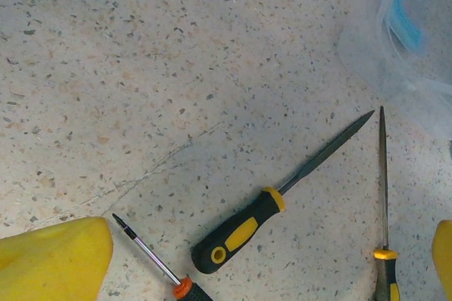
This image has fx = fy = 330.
Operator: Which way, right or left in the camera view, would the black-and-yellow screwdriver located at (219, 247) need to slide to close the horizontal gap with the yellow-handled screwdriver located at (387, 291)?
Robot: right
Operator: Would the yellow-handled screwdriver located at (387, 291) survive a crop that discards the left half of the image?
Robot: yes
